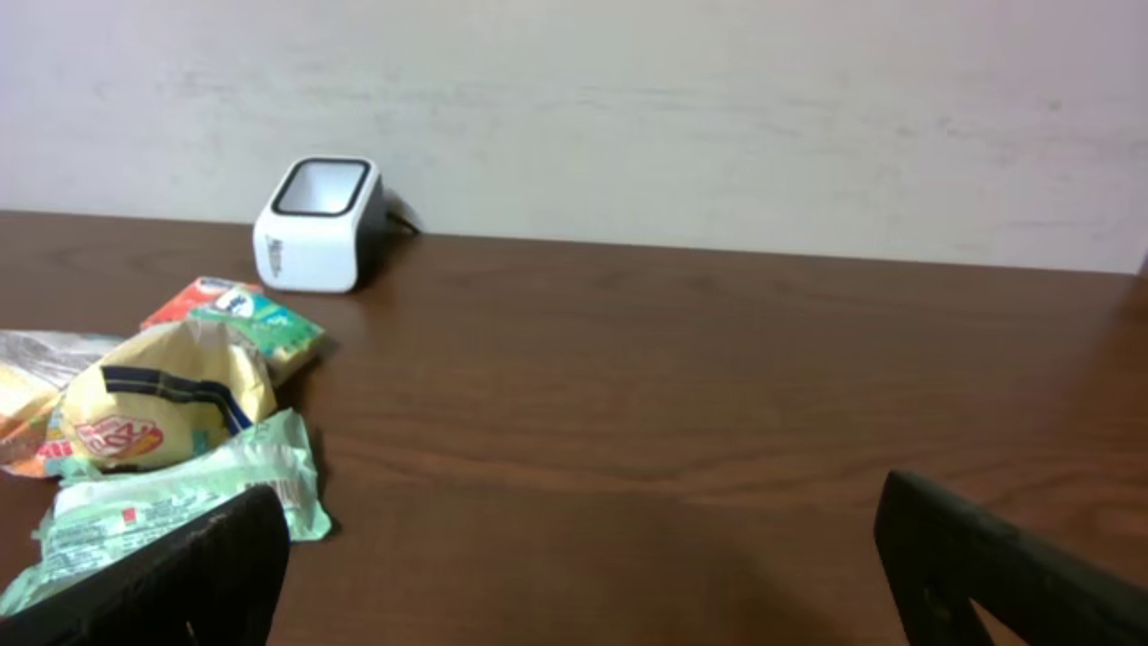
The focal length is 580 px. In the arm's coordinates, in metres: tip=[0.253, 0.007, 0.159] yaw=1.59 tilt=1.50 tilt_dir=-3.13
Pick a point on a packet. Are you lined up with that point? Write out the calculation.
Packet: pixel (113, 512)
Going straight down, the gripper lands: below the picture
Error right in the picture ~ -0.201 m
Error up in the picture ~ 0.118 m
Picture right, in the arm's axes = (cos(yaw), sin(yaw)) = (cos(1.59), sin(1.59)) = (-0.019, 1.000)
Picture up, in the arm's axes = (-sin(yaw), cos(yaw)) = (-1.000, -0.019)
Move = error right * picture right + error up * picture up = -0.201 * (-0.019, 1.000) + 0.118 * (-1.000, -0.019) = (-0.114, -0.203) m
New position = tip + move = (0.253, 0.007) + (-0.114, -0.203) = (0.139, -0.196) m
Distance to move = sqrt((-0.114)**2 + (-0.203)**2) = 0.233 m
Lined up (within 0.02 m)? 0.233 >= 0.02, so no
